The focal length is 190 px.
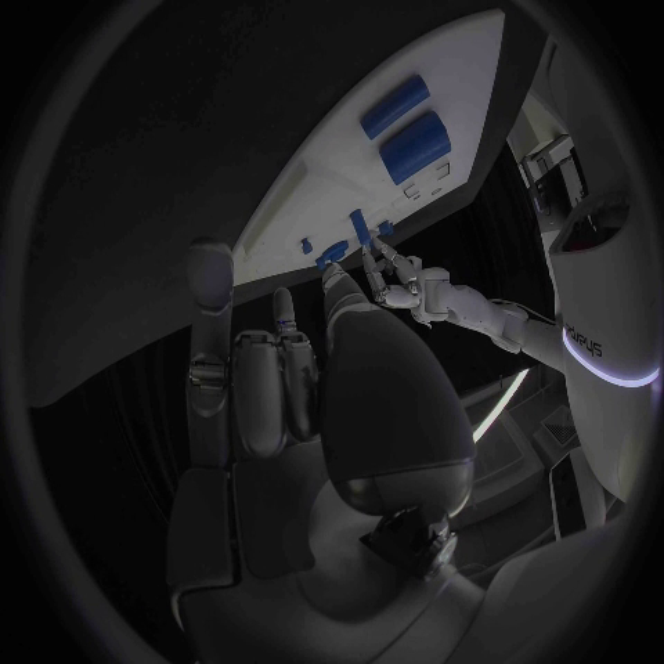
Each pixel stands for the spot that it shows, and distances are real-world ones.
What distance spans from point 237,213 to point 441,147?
0.566 feet

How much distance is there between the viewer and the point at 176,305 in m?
0.208

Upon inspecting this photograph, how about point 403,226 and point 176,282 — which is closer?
point 176,282

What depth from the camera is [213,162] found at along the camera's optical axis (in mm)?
79

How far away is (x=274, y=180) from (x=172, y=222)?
80 mm

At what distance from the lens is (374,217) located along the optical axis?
295 millimetres

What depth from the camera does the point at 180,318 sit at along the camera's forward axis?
25.8 cm

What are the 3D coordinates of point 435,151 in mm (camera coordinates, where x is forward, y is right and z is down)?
(106, 85, -113)

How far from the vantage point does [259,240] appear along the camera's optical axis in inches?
6.29

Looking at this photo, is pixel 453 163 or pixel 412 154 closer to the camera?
pixel 412 154

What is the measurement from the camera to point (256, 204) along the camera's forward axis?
138 millimetres

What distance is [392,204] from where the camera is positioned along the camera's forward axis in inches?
10.61

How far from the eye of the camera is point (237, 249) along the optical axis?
0.179 metres

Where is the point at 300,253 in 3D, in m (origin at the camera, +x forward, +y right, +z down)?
(0.305, -0.044, -0.105)

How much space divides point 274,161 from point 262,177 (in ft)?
0.049

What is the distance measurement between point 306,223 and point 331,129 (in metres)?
0.097

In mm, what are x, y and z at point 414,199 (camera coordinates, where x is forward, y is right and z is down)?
(285, 158, -190)

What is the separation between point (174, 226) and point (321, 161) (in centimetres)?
11.6

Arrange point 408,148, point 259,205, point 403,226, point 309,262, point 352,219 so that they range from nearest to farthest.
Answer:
1. point 408,148
2. point 259,205
3. point 352,219
4. point 309,262
5. point 403,226

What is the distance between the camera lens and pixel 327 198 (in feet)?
0.523

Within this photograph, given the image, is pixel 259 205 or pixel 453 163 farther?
pixel 453 163

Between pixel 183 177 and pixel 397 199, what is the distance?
0.948ft

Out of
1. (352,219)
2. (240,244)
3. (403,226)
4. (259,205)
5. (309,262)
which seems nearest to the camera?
(259,205)
